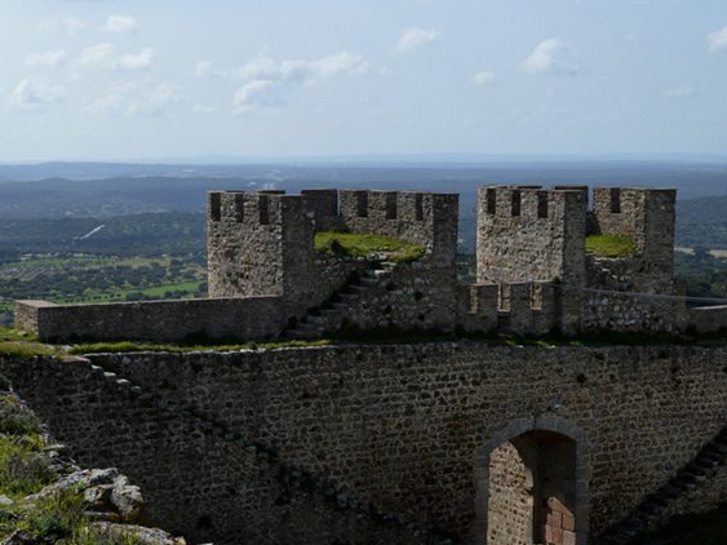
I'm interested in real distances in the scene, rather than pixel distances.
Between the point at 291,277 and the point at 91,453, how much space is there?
4166 millimetres

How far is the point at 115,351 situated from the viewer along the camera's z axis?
15515mm

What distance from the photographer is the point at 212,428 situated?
15839 mm

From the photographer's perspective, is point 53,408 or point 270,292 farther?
point 270,292

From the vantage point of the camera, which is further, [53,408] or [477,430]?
[477,430]

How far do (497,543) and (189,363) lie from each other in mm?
7747

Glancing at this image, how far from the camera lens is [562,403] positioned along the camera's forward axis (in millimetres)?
18755

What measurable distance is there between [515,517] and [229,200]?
735cm

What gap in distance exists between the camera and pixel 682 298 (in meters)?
20.6

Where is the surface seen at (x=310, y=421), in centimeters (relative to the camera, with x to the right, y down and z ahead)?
(-75, 210, 1672)

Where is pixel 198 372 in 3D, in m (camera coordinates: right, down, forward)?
(-2.21, 1.34, 15.80)

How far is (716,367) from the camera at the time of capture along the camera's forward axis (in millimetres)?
20185

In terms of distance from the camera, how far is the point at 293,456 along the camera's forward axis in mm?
16679

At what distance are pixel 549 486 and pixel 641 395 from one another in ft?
6.95

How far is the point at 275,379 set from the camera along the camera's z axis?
16417 millimetres

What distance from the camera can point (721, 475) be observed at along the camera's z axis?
65.5 feet

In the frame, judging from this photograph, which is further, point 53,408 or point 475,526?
point 475,526

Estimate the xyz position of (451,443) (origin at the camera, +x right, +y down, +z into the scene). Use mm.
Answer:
(1324, 2585, 17985)

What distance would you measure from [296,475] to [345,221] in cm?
500

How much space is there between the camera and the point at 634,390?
19.5 meters

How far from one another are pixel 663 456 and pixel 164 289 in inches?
2136
